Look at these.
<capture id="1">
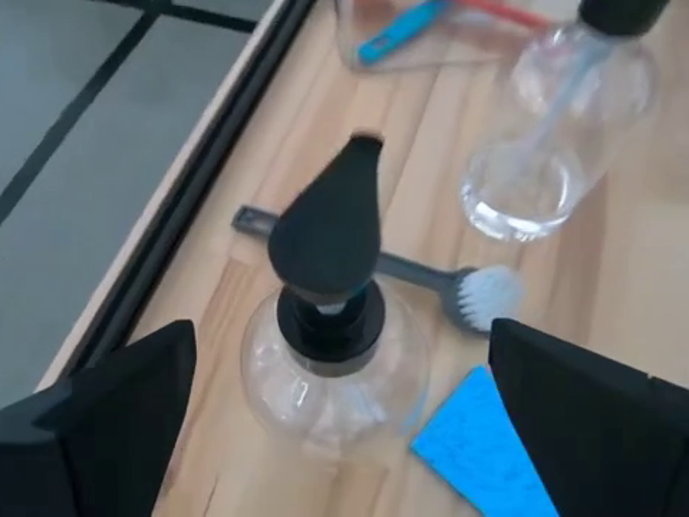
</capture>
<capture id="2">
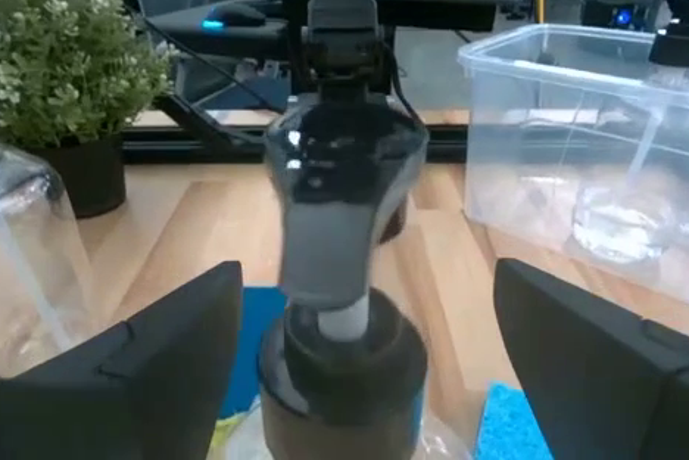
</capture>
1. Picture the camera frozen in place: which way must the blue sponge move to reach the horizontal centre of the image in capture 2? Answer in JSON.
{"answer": "left"}
